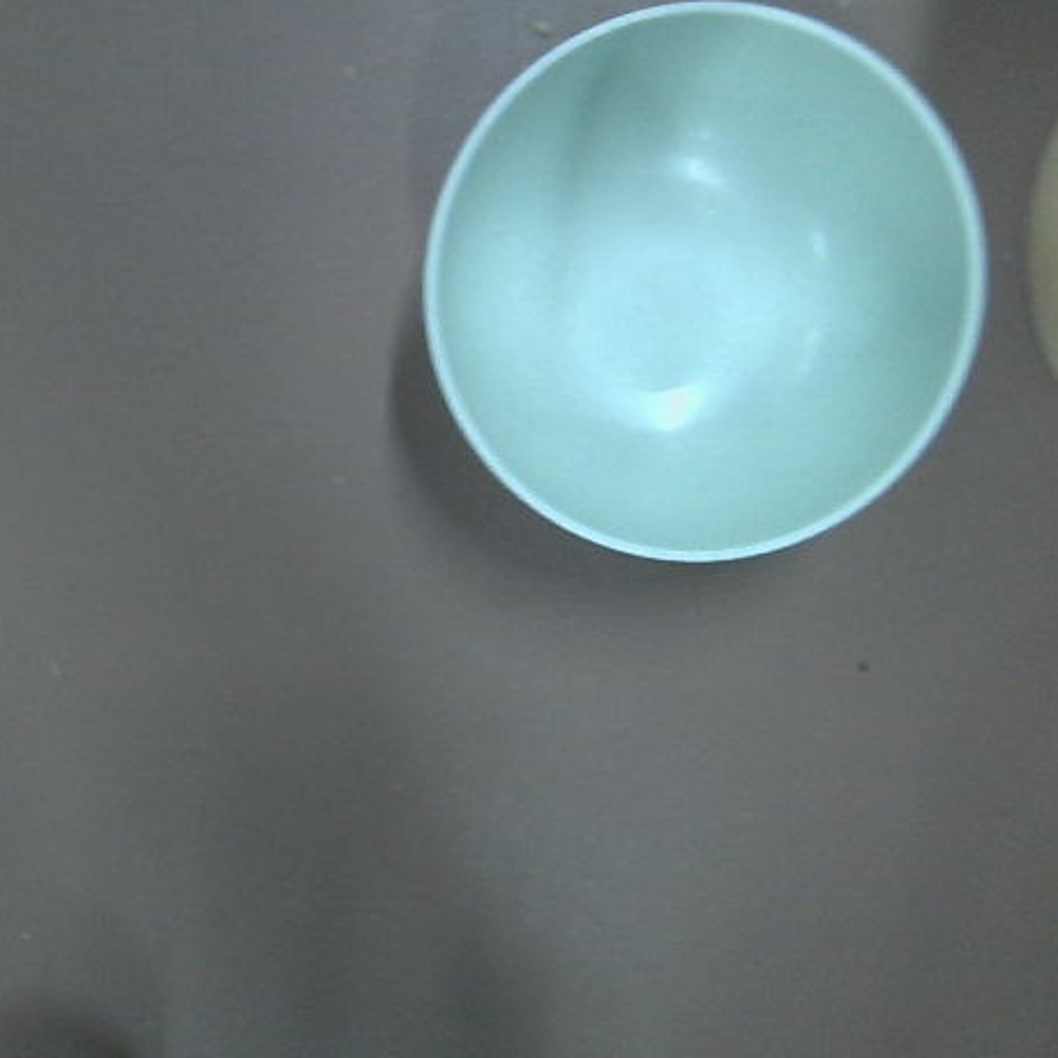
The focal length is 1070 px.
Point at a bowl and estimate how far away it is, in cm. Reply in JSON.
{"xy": [706, 268], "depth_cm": 29.7}
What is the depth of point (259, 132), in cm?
31.0
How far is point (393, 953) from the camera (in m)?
0.346
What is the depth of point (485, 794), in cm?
33.7
